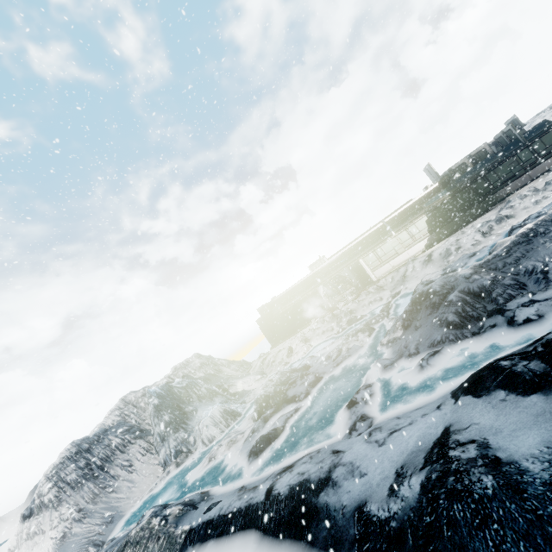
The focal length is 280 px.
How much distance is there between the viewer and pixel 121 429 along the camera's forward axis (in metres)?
22.4

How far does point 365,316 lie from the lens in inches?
869

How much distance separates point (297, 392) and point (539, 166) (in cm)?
2615

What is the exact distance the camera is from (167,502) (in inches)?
558

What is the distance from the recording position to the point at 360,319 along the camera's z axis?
22.2 m

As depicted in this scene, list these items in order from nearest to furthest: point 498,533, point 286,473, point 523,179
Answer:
1. point 498,533
2. point 286,473
3. point 523,179

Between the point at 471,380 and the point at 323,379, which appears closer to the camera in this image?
the point at 471,380

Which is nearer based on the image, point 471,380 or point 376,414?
point 471,380

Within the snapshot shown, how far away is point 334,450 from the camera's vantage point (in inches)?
332

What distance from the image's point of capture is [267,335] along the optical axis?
32844mm

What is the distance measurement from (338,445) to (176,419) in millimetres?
16814

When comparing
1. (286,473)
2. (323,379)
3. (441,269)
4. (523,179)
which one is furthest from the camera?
(523,179)

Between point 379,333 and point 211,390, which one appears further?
point 211,390

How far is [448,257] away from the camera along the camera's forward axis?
67.3 feet

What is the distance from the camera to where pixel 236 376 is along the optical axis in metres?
28.2

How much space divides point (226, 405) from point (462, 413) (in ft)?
55.1

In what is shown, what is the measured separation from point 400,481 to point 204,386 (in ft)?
70.3

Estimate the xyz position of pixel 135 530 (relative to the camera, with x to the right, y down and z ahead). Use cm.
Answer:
(-547, 991, 1077)

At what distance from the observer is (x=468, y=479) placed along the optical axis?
460cm

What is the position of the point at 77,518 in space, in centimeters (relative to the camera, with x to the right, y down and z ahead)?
(-1116, 1364, 1550)

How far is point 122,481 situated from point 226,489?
1191 cm

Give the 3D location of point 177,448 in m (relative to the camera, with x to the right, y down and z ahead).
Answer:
(-6.73, 11.72, 18.80)

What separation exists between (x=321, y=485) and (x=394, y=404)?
381 cm
